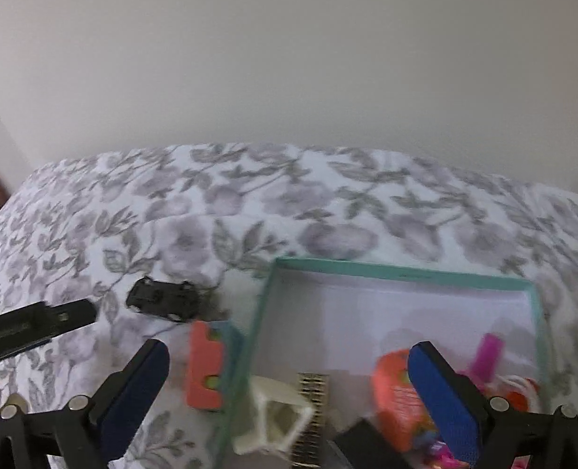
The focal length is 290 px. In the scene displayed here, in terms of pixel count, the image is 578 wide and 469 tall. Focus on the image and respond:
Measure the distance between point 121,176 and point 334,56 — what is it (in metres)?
0.365

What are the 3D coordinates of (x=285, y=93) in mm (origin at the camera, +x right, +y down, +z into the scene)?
(-4, -185, 347)

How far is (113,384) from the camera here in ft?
0.228

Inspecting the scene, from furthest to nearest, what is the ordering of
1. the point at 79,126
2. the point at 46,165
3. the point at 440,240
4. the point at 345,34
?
1. the point at 46,165
2. the point at 79,126
3. the point at 345,34
4. the point at 440,240

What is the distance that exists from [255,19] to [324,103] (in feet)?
0.473

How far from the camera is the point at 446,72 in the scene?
0.263 meters

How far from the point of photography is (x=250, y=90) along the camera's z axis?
1.169 ft

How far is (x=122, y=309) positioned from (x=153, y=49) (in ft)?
1.219

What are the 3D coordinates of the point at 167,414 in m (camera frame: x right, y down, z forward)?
(-0.095, 0.139, 0.180)

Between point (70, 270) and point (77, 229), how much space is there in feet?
0.269

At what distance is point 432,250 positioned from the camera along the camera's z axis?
0.808 ft

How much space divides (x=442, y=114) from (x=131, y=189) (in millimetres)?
436

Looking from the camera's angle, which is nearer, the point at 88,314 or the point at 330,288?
the point at 88,314

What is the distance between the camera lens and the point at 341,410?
17.0 centimetres

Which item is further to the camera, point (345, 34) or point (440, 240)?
point (345, 34)

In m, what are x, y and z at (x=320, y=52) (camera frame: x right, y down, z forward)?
(0.038, -0.220, 0.297)

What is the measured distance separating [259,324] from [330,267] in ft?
0.232

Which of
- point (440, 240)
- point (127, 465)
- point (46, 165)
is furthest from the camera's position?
point (46, 165)

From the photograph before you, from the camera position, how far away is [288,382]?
188 millimetres

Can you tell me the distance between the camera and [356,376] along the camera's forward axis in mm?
185

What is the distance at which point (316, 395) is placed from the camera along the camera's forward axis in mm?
168

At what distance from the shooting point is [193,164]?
15.34 inches
